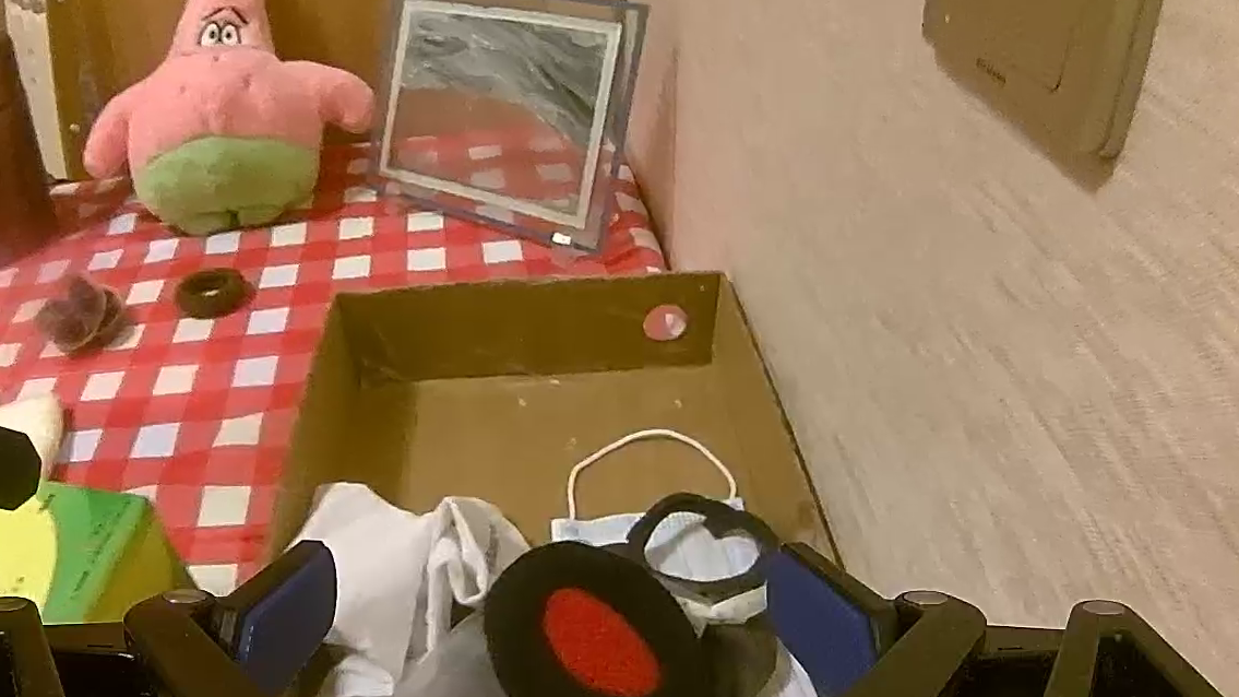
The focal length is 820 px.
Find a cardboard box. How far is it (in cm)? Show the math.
Position in the image: (442, 389)
Edges: (553, 516), (555, 280)
Size in pixels = sqrt((555 - 553)^2 + (516 - 280)^2) = 236 px
Actual size ≈ 12.6 cm
Distance from the camera = focal length * actual size / size in pixels = 820 * 12.6 / 236 = 43.8 cm
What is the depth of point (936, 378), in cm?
22.3
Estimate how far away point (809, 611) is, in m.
0.116
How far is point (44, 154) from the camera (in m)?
1.129
